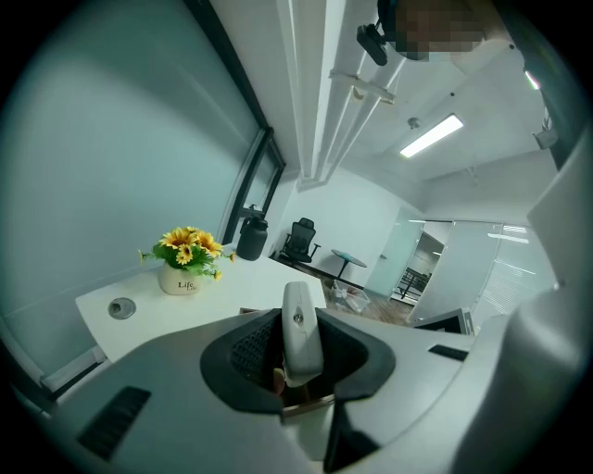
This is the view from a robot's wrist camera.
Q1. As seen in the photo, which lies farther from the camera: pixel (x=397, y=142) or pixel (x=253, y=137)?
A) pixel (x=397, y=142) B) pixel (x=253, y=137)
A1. A) pixel (x=397, y=142)

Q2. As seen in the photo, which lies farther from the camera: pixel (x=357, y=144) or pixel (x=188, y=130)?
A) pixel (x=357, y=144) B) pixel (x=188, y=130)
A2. A) pixel (x=357, y=144)

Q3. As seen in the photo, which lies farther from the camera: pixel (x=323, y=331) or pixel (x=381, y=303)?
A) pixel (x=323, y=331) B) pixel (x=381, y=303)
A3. B) pixel (x=381, y=303)

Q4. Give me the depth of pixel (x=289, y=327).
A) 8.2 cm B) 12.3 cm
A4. A) 8.2 cm

